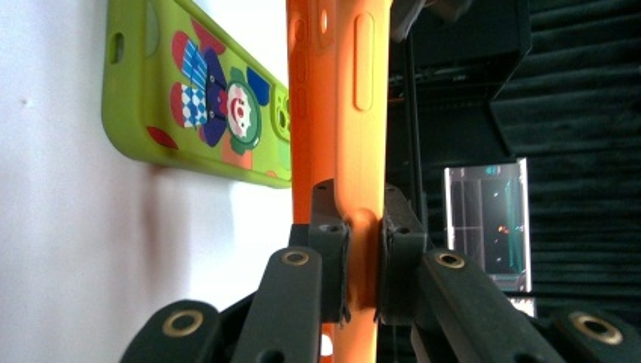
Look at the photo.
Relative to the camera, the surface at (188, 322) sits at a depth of 5.6 centimeters.
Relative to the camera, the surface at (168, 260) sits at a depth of 14.2 centimeters.
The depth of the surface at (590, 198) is 147.3 centimeters.
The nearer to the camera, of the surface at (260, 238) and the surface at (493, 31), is the surface at (260, 238).
